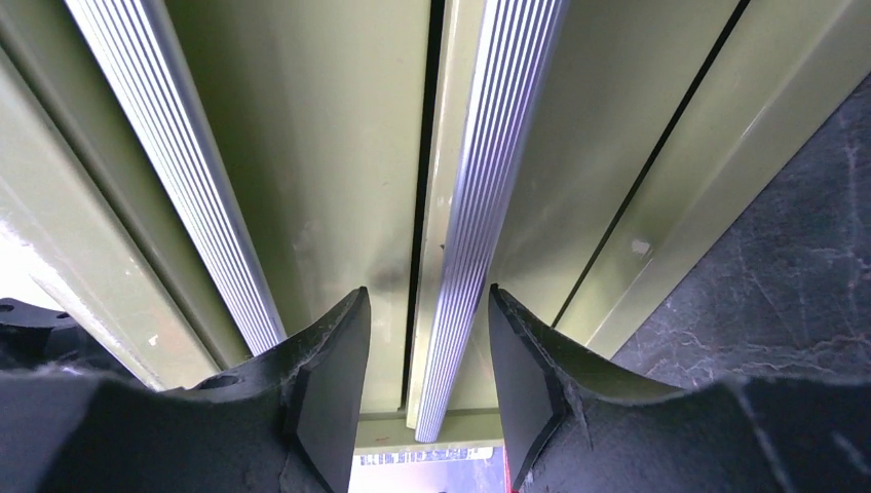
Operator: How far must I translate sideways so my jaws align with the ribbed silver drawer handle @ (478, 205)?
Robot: Right 0.5 in.
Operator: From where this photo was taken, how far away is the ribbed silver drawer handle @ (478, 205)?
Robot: 4.1 in.
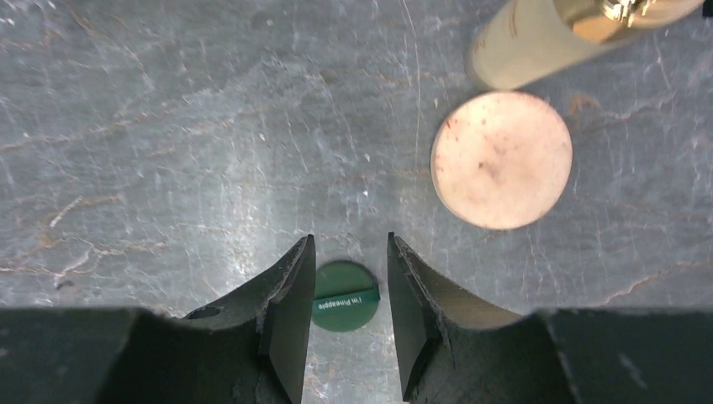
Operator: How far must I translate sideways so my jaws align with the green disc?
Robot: Left 0.2 in.
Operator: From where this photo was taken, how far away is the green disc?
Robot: 9.8 in.
